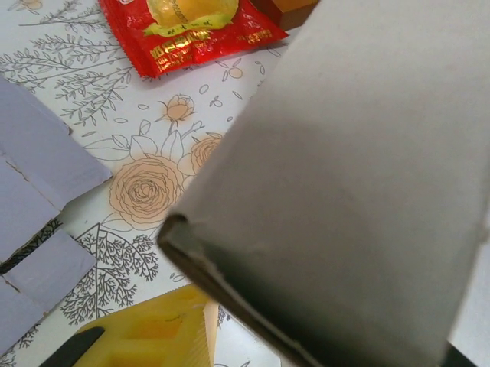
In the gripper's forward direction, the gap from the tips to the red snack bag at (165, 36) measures 0.14 metres.
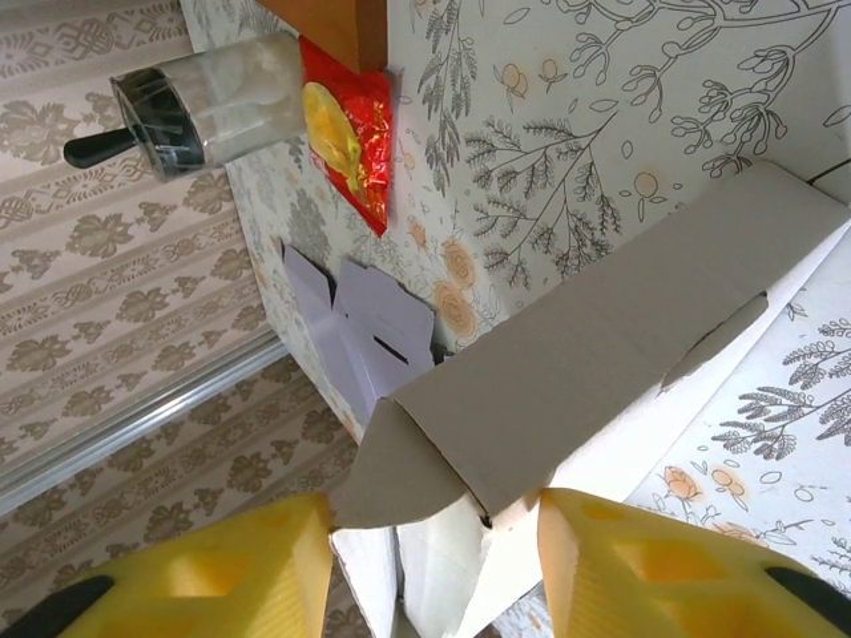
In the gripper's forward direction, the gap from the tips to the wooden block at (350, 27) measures 0.21 metres.
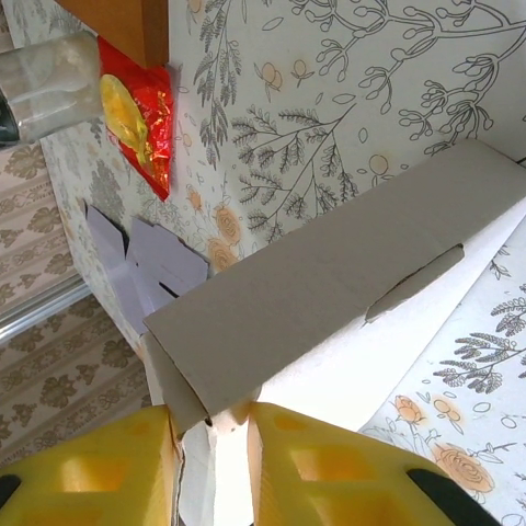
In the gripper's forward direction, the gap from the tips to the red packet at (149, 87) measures 0.22 metres.
